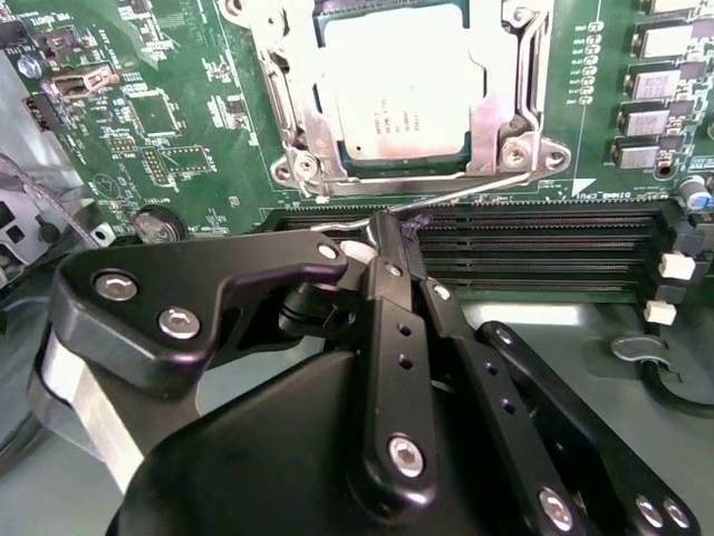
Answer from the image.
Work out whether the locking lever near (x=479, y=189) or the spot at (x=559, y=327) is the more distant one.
The spot at (x=559, y=327) sits farther back.
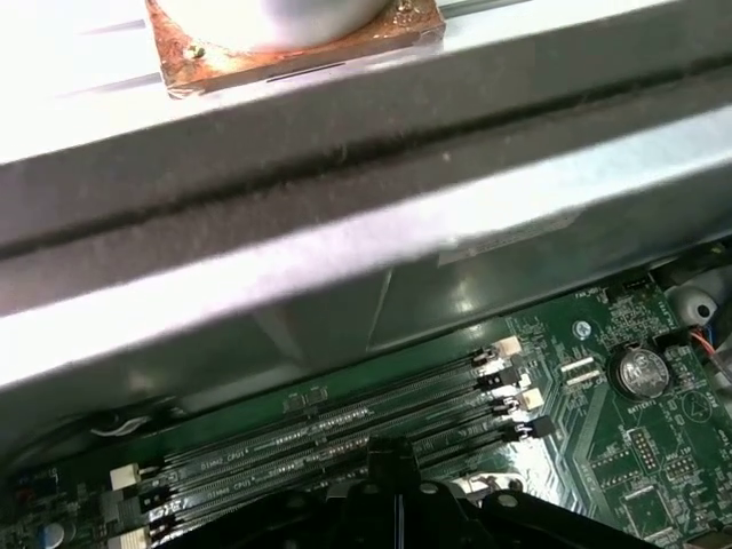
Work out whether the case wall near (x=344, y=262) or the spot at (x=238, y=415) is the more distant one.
The spot at (x=238, y=415) sits farther back.
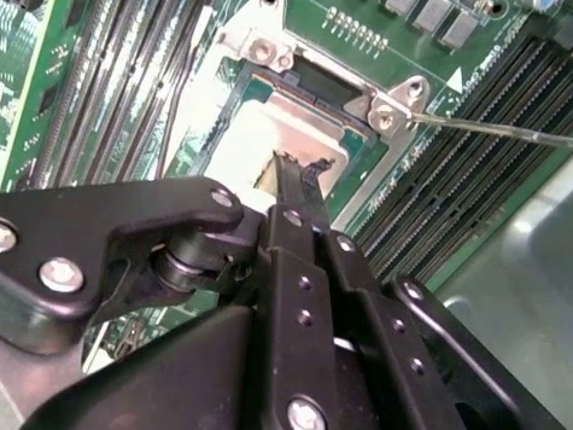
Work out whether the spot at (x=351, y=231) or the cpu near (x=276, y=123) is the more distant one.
The spot at (x=351, y=231) sits farther back.
